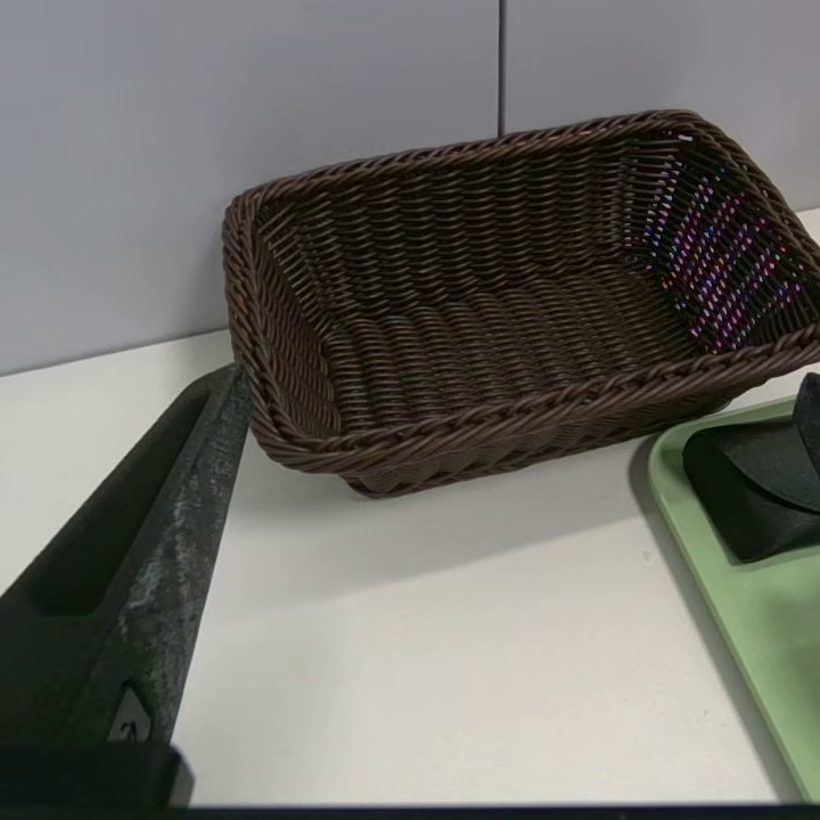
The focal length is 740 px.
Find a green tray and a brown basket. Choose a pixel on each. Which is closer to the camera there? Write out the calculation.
Green tray: pixel (789, 601), depth ≈ 36.7 cm
Brown basket: pixel (521, 294), depth ≈ 49.2 cm
Comparison: 36.7 < 49.2
Closer: green tray
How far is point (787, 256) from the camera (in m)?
0.39
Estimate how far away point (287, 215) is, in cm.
42.2
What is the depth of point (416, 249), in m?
0.46
